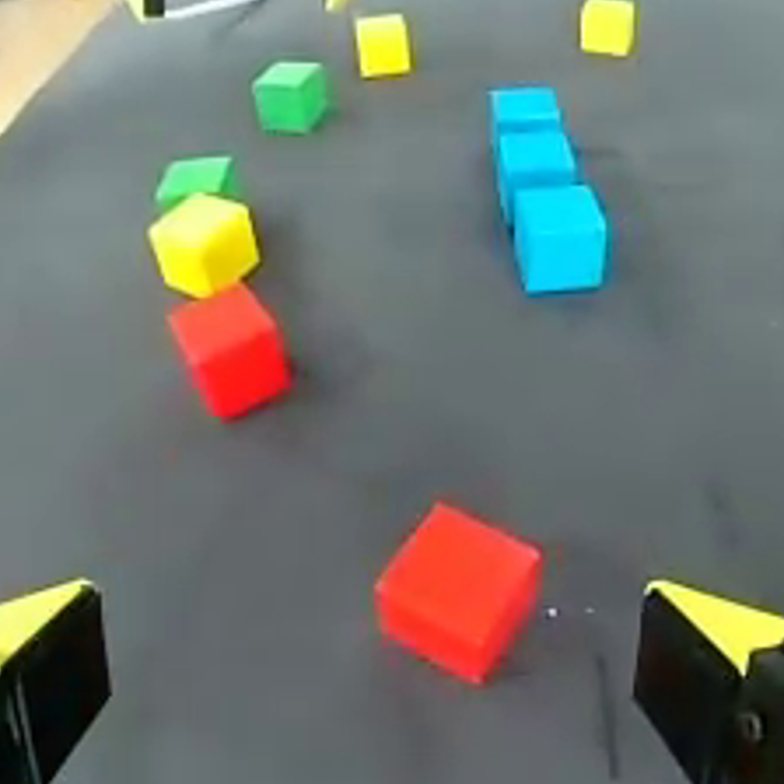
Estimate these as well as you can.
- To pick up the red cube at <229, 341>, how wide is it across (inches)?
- 1.2 in
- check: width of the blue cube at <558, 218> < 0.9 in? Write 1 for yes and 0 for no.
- 0
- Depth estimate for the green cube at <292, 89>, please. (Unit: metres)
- 0.381 m
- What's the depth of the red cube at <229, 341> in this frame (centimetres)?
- 23.7 cm
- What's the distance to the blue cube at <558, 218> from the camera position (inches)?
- 10.7 in
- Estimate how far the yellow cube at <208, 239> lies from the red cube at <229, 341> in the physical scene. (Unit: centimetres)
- 6.3 cm
